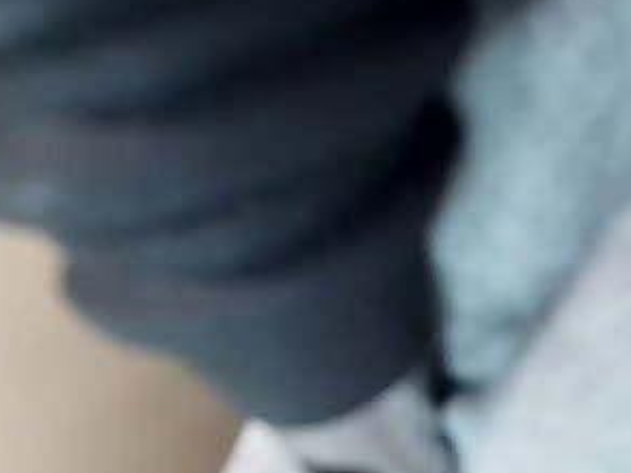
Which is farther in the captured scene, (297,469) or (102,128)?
(297,469)

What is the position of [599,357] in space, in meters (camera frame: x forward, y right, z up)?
(0.067, 0.031, -0.013)

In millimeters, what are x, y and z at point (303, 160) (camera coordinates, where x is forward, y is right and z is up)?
(65, -1, 7)

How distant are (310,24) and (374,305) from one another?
0.091 ft

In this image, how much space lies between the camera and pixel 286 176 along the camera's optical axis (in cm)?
6.9

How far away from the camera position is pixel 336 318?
0.231 feet

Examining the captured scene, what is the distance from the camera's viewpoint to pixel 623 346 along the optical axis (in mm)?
65

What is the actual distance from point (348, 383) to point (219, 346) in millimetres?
15

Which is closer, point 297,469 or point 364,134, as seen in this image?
point 364,134

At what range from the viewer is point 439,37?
0.065 meters

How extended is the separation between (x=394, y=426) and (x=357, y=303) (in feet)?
0.067

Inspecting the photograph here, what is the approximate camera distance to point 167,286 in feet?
0.273

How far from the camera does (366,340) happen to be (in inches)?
2.87

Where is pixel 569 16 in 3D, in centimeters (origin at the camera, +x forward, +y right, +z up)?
(6.8, 2.6, 2.2)

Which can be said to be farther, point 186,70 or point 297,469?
point 297,469

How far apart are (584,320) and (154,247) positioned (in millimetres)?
50

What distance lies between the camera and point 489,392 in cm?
7.7

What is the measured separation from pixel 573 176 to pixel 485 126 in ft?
0.036

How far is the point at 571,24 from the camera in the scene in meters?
0.068

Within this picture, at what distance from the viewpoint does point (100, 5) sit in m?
0.057

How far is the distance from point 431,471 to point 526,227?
0.037 m
